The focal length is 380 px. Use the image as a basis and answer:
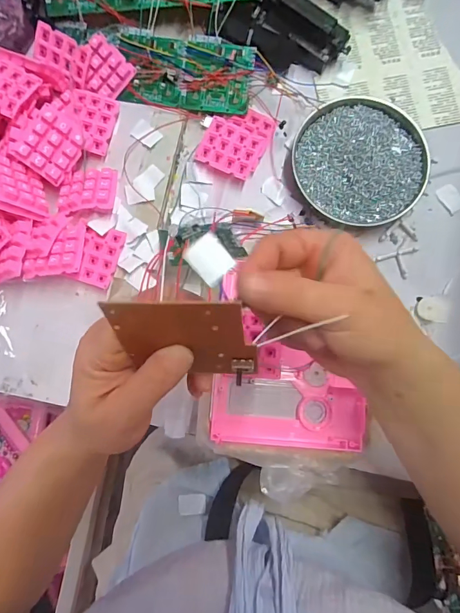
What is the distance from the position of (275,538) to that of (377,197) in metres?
0.329

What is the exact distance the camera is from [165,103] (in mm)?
407

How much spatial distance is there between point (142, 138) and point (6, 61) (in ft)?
0.450

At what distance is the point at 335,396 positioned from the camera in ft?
1.123

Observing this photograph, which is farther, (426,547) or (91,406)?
(426,547)

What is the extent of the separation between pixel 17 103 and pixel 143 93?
0.124 m

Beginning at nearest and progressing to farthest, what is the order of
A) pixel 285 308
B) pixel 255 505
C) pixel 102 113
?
pixel 285 308 → pixel 255 505 → pixel 102 113

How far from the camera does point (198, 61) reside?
396mm

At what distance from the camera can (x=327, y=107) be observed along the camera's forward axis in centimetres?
39.5

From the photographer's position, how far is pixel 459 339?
38.7cm

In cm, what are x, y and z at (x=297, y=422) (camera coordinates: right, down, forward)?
(6.1, 10.5, 34.2)

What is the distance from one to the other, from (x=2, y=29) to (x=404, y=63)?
415 millimetres

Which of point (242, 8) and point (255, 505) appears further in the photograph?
point (242, 8)

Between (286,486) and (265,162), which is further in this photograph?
(265,162)

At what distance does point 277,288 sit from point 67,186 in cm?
28.8

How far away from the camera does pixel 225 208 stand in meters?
0.397

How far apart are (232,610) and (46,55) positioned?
50.8cm

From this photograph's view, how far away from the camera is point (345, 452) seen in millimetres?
333

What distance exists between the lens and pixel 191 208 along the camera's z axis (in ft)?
1.294

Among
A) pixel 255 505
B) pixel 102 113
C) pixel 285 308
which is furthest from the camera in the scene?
pixel 102 113

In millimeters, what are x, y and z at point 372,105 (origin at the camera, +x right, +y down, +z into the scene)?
(149, -210, 396)

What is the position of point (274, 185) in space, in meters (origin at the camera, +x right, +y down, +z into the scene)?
(0.047, -0.129, 0.403)

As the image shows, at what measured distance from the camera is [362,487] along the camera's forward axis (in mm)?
412
